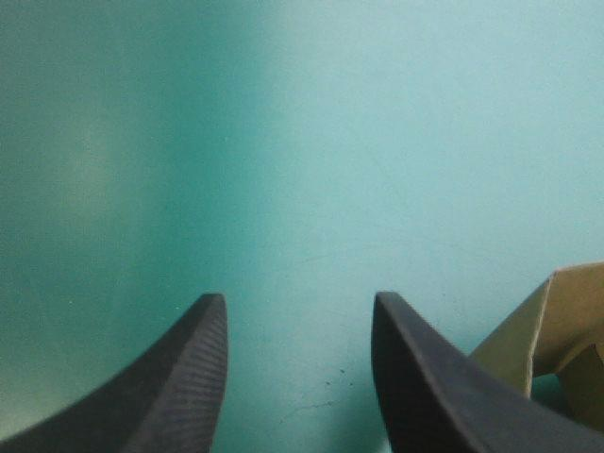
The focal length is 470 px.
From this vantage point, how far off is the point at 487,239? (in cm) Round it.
40 cm

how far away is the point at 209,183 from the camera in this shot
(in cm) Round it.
39 cm

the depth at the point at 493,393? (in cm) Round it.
7 cm

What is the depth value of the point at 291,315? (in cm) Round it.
36 cm

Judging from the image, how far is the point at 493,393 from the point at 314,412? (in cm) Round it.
28 cm

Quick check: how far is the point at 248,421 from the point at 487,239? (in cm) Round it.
24 cm

